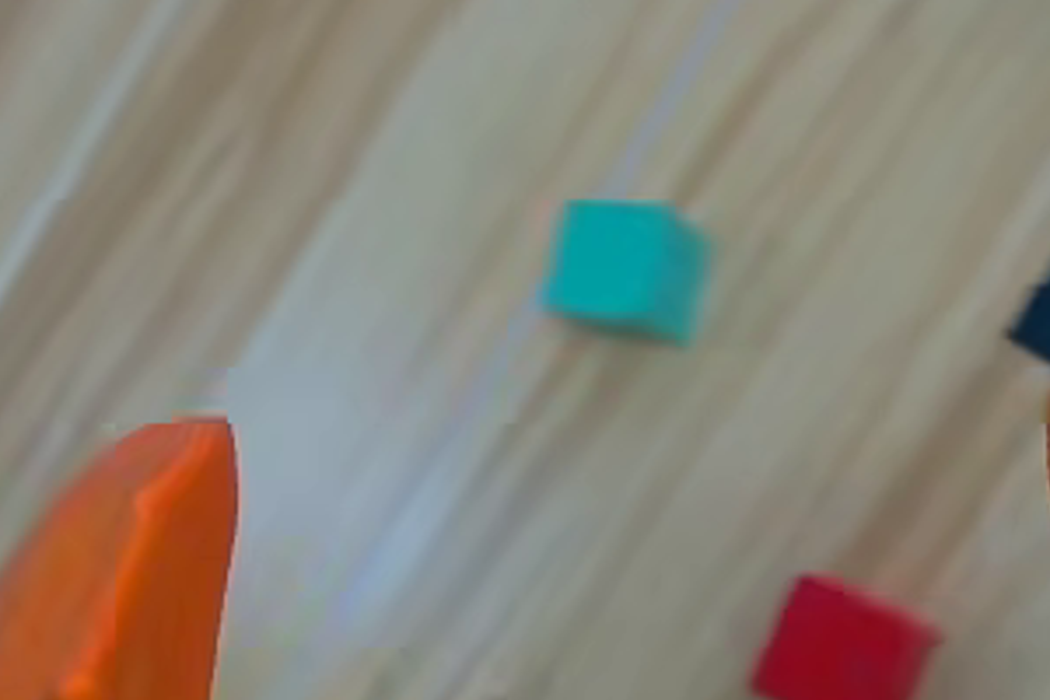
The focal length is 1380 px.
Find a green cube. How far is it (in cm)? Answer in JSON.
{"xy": [628, 260], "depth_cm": 46.4}
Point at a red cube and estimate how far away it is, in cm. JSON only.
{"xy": [848, 656], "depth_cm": 40.7}
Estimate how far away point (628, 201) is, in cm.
51.4
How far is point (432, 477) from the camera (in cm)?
52.8
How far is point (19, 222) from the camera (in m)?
0.650
